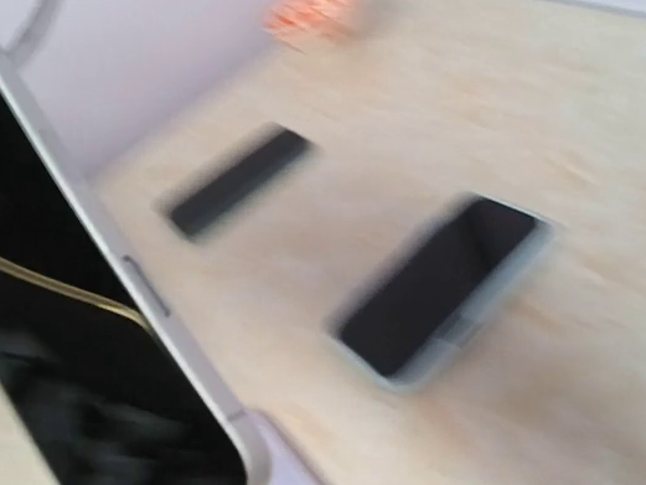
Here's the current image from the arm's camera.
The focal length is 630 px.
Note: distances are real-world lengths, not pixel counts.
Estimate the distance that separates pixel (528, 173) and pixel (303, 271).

About 7.1 inches

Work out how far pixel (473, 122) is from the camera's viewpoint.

About 20.3 inches

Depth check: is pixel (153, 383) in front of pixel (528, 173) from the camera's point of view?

Yes

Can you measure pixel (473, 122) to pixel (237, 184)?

About 8.6 inches

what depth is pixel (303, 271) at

About 18.4 inches

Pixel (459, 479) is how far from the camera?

About 12.2 inches

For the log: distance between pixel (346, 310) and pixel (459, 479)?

About 5.4 inches

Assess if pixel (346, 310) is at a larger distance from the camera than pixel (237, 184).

No

